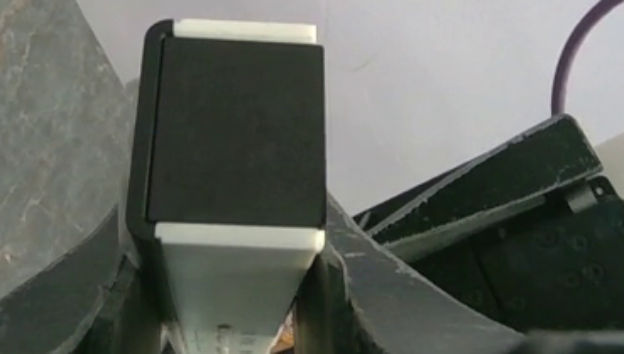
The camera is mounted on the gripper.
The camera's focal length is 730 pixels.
How much distance separates the camera from the point at (350, 66)? Roughly is fine. Reply in plain English. From the look of it, the point at (350, 66) is 81 centimeters from the camera.
I'm trying to tell which is farther from the camera, the point at (496, 337) or the point at (403, 26). Reply in plain English. Between the point at (496, 337) and the point at (403, 26), the one lying at greater depth is the point at (403, 26).
Need depth of the point at (374, 4) from the camera. Roughly is fine. Reply in plain English. The point at (374, 4) is at a depth of 78 centimeters.
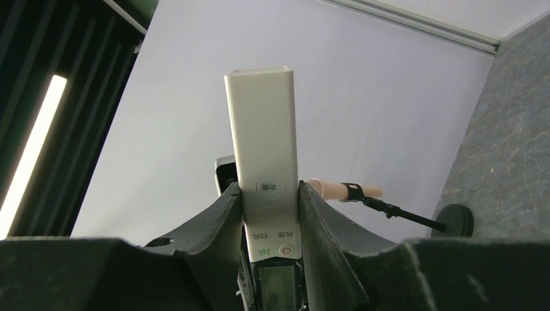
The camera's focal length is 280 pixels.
How much distance separates the camera from the point at (237, 228)? Roughly is fine. Reply in plain English. From the look of it, the point at (237, 228) is 12 centimeters from the camera.
I'm trying to tell which is farther from the camera, the point at (28, 258) or the point at (203, 203). Reply in plain English. Between the point at (28, 258) and the point at (203, 203), the one lying at greater depth is the point at (203, 203).
Need depth of the point at (473, 153) from the camera. Roughly is fine. Reply in plain English. The point at (473, 153) is at a depth of 61 centimeters.
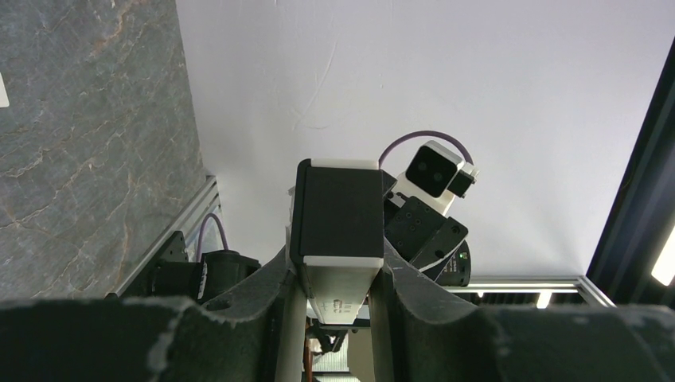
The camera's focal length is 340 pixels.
How much distance separates the camera from the point at (642, 206)? Roughly is fine. Reply in plain English. From the look of it, the point at (642, 206) is 209 centimeters from the camera.
I'm trying to tell which is farther from the camera, the point at (119, 126) or the point at (225, 133). Reply in plain English. Between the point at (119, 126) and the point at (225, 133), the one lying at greater depth is the point at (225, 133).
Need depth of the point at (266, 309) from the camera. Roughly is fine. Reply in plain English. The point at (266, 309) is at a depth of 6 centimeters.
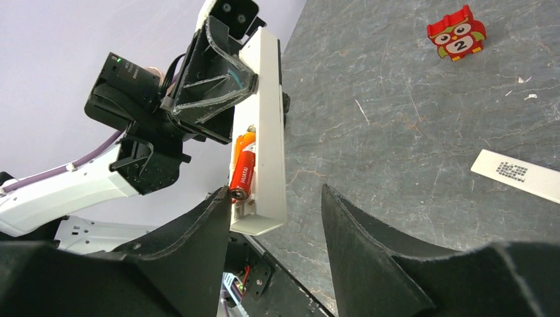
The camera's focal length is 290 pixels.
How much distance separates the camera from the point at (267, 255)? Roughly is fine. Reply in plain English. From the look of it, the point at (267, 255) is 56 centimeters from the camera.
I'm trying to tell which is farther from the camera, the point at (255, 57) or the point at (438, 111). Reply in plain English. Between the point at (255, 57) and the point at (438, 111), the one lying at greater depth is the point at (438, 111).
Need depth of the point at (164, 103) from the camera. Roughly is fine. Reply in plain English. The point at (164, 103) is at a depth of 23 centimeters.
